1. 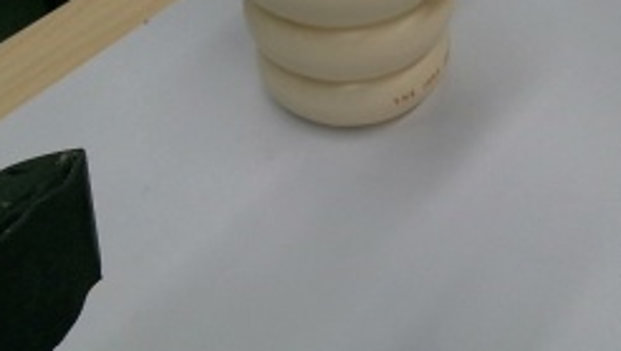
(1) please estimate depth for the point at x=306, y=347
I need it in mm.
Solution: Around 222 mm.
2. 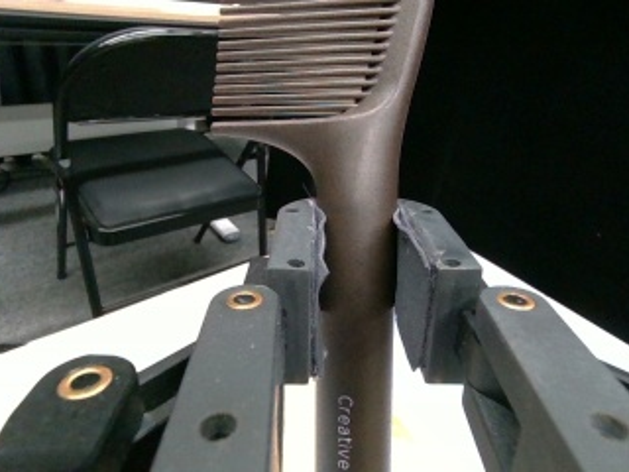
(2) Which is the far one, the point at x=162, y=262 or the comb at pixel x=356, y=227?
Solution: The point at x=162, y=262.
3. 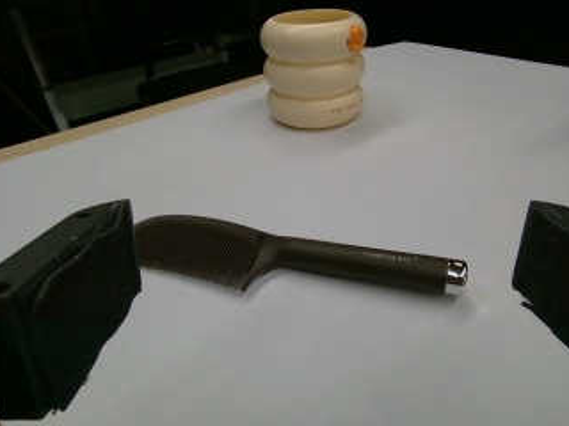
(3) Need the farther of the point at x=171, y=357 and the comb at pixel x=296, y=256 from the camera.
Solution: The comb at pixel x=296, y=256.
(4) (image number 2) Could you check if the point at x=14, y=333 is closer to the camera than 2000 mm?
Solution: Yes.
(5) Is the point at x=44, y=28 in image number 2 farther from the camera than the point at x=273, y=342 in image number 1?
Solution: Yes.
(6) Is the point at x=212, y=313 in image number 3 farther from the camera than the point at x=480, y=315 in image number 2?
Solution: Yes.
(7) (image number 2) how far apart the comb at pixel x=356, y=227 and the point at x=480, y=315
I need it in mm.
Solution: Around 36 mm.
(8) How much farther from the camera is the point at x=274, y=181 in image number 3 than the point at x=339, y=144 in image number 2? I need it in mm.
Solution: 222 mm.
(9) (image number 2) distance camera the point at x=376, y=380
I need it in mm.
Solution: Around 104 mm.
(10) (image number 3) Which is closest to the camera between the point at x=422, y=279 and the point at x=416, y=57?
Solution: The point at x=422, y=279.
